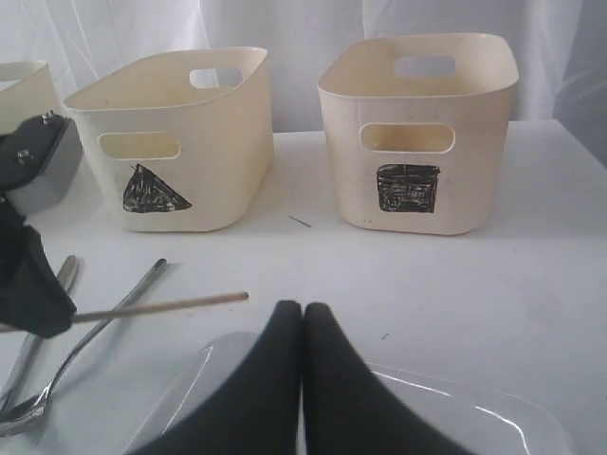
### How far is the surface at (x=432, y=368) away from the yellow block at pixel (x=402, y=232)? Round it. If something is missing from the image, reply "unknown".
unknown

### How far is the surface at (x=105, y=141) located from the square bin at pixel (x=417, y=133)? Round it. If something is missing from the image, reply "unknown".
approx. 35 centimeters

